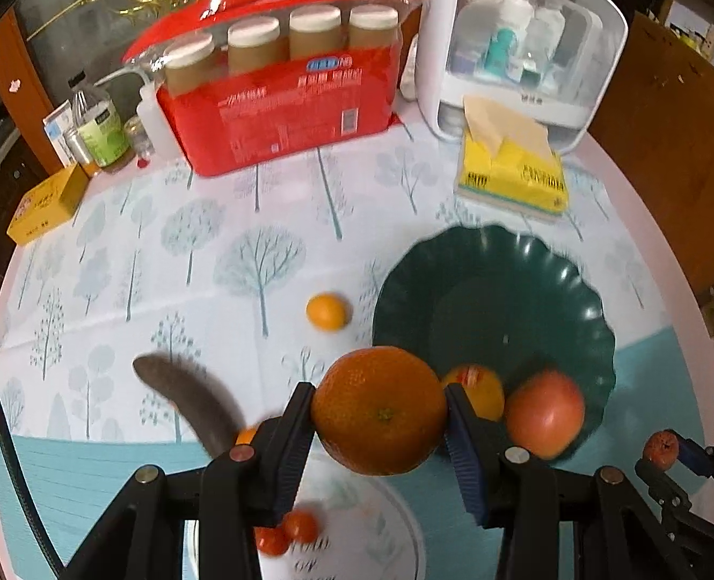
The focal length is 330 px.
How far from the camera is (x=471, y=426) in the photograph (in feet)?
0.28

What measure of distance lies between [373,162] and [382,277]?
17.2 cm

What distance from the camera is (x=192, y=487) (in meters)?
0.07

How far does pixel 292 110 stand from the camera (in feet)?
1.12

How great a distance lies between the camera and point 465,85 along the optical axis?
1.058 feet

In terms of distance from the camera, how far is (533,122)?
343 millimetres

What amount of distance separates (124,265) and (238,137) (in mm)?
208

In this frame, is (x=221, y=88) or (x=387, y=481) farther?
(x=221, y=88)

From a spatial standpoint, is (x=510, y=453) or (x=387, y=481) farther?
(x=387, y=481)

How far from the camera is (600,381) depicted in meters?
0.24

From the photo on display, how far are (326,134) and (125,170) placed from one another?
0.35 meters

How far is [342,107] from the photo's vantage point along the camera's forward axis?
36.4cm

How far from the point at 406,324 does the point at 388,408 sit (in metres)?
0.19

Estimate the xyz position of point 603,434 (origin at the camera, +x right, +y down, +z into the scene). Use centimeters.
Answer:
(24.2, 14.0, 23.5)

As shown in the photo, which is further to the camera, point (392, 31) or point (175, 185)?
point (175, 185)

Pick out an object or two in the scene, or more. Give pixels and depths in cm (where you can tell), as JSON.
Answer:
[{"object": "dark green bowl", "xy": [547, 288], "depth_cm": 30.2}, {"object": "yellow box", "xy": [46, 202]}, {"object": "dark banana", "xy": [187, 395], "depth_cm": 23.7}]

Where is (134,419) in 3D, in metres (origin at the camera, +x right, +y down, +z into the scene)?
(-0.219, 0.122, 0.250)

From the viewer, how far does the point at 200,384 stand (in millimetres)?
252
